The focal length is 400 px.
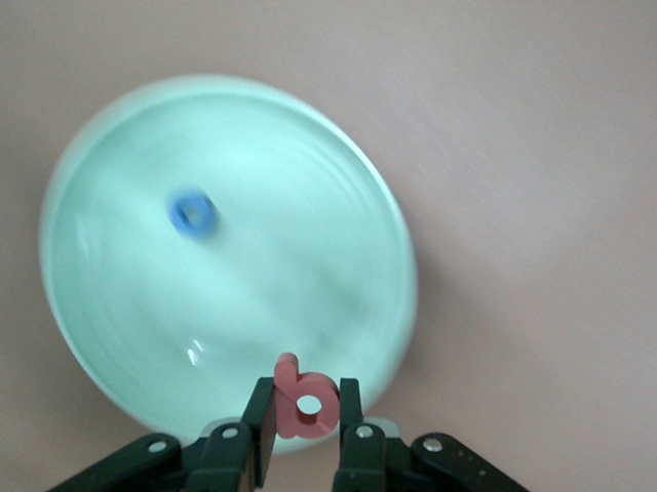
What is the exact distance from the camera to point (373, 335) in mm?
220

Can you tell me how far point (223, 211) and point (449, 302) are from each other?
13.8 centimetres

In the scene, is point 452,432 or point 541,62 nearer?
point 541,62

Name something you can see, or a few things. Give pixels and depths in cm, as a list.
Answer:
- green plate [340, 183]: 21.2 cm

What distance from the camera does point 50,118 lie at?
227 millimetres

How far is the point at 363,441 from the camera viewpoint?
11.3 centimetres

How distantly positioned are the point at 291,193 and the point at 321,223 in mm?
24

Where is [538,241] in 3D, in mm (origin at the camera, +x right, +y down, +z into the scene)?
(112, -5, 214)

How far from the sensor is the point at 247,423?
0.405ft

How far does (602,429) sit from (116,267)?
30.2 cm

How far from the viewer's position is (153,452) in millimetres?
105

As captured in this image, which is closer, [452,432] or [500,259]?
[500,259]

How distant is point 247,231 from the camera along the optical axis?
0.225 metres

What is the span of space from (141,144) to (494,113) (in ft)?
0.613

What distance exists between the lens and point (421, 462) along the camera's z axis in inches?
4.09

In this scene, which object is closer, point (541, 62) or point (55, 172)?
point (541, 62)

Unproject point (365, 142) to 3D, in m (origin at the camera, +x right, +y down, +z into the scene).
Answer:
(0.018, -0.058, 0.213)

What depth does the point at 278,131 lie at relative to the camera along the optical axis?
0.208 m
